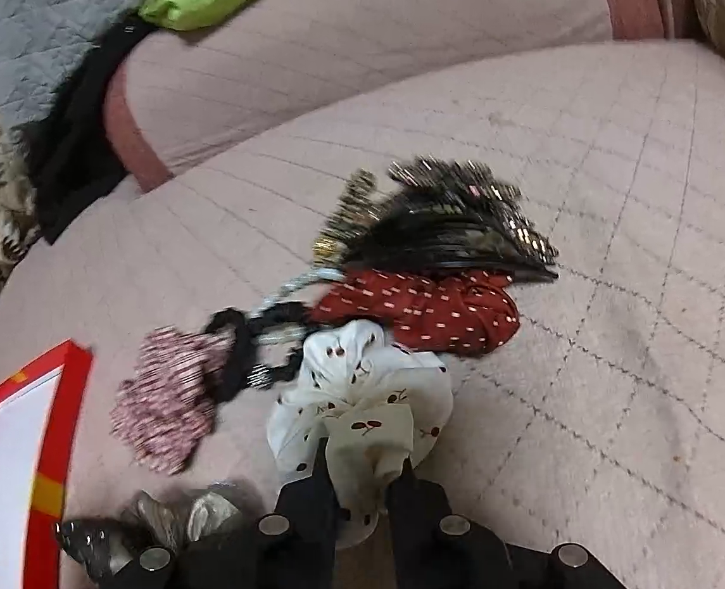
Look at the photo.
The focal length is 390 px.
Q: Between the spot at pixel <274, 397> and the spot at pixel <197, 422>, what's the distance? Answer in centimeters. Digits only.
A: 4.3
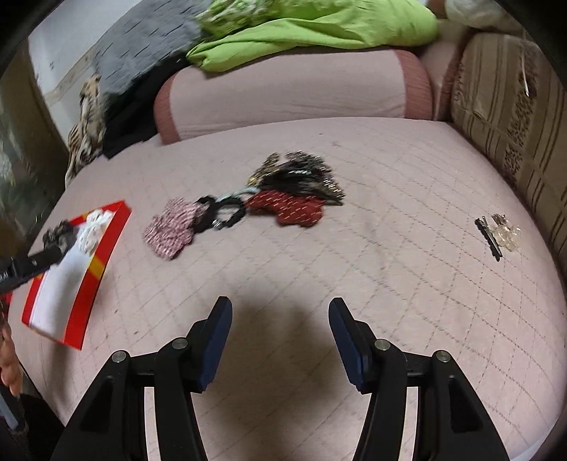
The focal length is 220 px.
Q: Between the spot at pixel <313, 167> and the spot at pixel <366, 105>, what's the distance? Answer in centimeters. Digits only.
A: 36.2
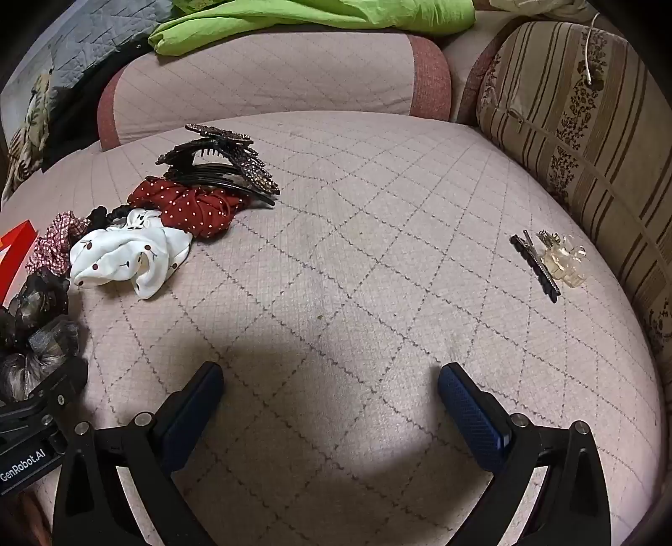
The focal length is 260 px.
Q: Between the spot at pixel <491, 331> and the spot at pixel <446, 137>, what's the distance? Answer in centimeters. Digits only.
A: 32.8
